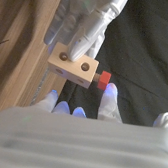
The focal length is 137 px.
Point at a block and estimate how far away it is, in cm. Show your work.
Position in the image: (73, 65)
Opposite edges: (50, 54), (94, 76)
Span in pixels = √((94 − 50)² + (76 − 54)²) = 49 px
Actual span ≈ 6.0 cm
Distance = focal length × actual span / span in pixels = 137 × 6.0 / 49 = 16.8 cm
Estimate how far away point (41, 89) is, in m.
0.403
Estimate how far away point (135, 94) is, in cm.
67.9
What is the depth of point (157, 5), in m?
0.757
